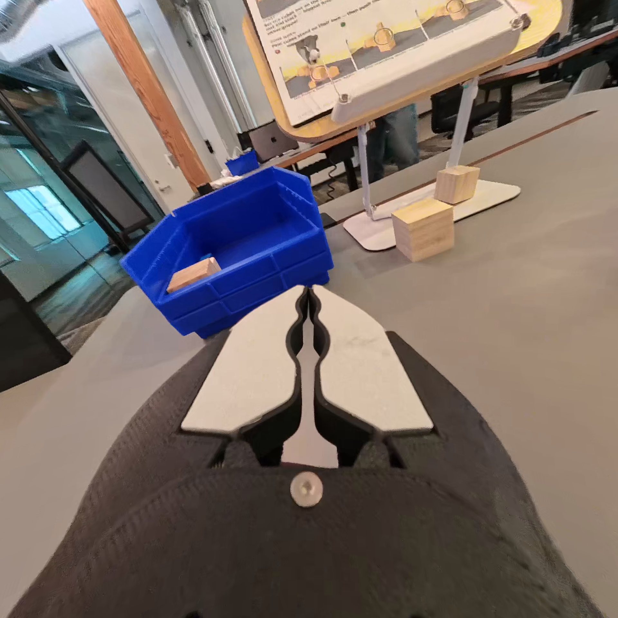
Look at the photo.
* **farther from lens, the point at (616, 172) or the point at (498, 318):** point at (616, 172)
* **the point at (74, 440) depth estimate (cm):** 27.4
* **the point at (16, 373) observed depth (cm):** 72.5
